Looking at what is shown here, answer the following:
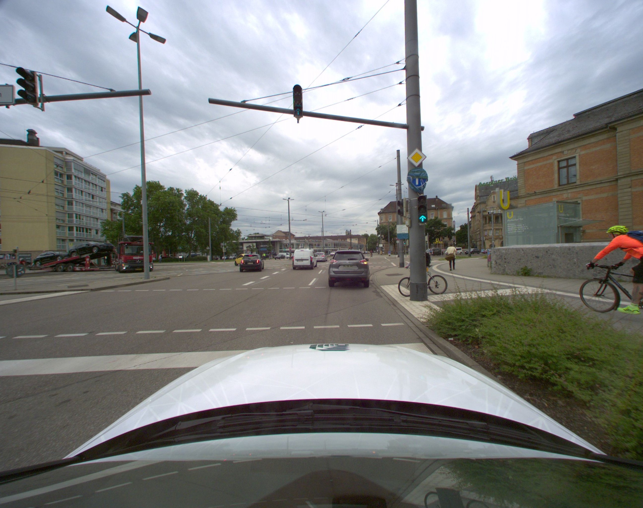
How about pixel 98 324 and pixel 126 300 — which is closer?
pixel 98 324

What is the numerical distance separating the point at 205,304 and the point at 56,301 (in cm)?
549

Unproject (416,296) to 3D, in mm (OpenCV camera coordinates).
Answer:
(2763, 1333, 7359)

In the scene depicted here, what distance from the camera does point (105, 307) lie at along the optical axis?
712 centimetres

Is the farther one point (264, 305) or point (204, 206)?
point (204, 206)

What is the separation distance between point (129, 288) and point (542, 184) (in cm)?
3424

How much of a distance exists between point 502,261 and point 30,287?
24.2 meters

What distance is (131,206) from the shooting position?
59556 millimetres

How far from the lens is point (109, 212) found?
216ft

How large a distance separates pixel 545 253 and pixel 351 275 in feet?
27.9

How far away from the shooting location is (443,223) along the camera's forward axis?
247ft

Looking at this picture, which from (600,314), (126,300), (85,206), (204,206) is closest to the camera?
(600,314)

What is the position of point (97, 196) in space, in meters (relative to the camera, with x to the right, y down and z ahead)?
(-55.68, -13.43, 58.70)

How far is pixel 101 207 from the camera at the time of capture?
6012 centimetres

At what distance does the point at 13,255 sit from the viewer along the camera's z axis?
4493 cm

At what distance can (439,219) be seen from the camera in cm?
7395

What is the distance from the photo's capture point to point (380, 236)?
79.5 meters

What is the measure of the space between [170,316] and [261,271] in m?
13.9

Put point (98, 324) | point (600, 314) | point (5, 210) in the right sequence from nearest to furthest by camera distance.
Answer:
1. point (600, 314)
2. point (98, 324)
3. point (5, 210)

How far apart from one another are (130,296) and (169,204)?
55.2m

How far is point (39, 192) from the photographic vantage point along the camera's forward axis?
151 ft

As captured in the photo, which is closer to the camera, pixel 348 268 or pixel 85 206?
pixel 348 268

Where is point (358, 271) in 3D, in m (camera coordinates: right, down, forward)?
(1.33, 0.75, 9.86)
